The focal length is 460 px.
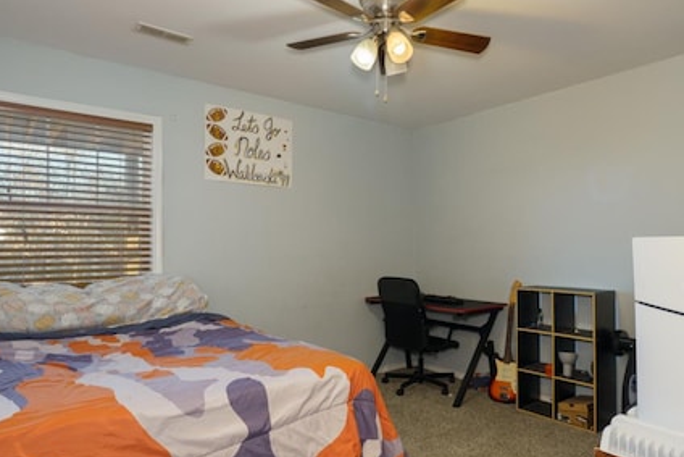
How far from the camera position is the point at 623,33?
2.39 meters

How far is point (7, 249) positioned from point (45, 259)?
181 millimetres

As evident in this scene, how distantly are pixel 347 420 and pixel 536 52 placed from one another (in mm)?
2327

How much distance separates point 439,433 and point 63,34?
314cm

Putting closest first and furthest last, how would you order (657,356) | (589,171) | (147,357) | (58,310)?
(657,356) < (147,357) < (58,310) < (589,171)

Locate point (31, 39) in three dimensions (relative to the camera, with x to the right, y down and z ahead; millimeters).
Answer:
(-1701, -1047, 2851)

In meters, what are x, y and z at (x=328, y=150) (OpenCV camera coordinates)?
(-0.09, -0.66, 4.04)

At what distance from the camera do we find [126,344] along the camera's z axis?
7.95 feet

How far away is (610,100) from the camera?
118 inches

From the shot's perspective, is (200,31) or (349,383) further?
(200,31)

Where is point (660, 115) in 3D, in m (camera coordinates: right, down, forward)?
(2.04, -0.72, 2.73)

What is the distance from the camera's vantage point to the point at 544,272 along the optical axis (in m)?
3.38

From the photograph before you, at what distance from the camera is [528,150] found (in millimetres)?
3521

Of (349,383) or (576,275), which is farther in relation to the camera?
(576,275)

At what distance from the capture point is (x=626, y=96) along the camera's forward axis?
290 cm

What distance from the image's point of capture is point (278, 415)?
169 cm

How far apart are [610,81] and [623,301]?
4.93ft

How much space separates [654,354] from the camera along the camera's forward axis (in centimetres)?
95

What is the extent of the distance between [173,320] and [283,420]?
1.39 metres

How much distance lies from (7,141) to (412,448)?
286cm

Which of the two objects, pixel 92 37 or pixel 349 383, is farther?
pixel 92 37

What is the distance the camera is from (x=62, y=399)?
5.13 ft

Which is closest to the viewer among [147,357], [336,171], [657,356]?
[657,356]
